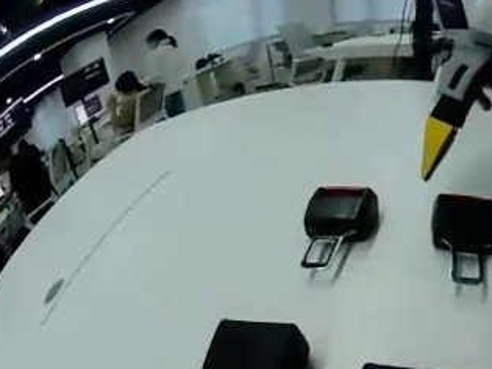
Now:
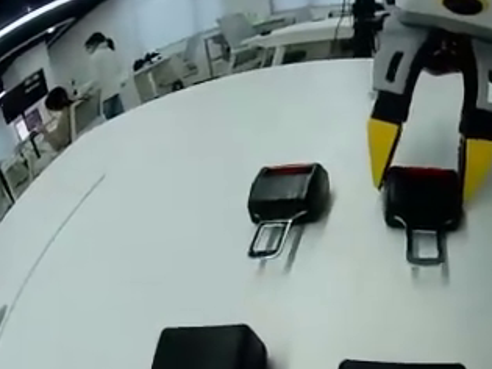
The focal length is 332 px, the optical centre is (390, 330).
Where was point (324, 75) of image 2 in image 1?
[381, 96]
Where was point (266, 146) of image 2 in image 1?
[322, 162]
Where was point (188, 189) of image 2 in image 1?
[248, 197]
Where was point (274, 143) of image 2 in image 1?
[329, 160]
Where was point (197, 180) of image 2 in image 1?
[257, 189]
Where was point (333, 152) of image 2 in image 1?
[384, 177]
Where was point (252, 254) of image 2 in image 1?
[304, 264]
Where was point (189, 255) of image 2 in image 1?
[247, 258]
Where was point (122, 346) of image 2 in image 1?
[178, 331]
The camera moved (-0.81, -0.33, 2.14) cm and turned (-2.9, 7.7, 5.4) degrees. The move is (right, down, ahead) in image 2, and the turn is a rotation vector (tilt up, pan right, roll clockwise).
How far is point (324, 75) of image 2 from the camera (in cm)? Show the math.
In image 1: (381, 96)
Lens distortion: too large to triangulate
Estimated depth ~ 42.3 cm
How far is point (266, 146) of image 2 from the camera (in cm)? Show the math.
In image 1: (322, 162)
Lens distortion: too large to triangulate
Estimated depth ~ 27.7 cm
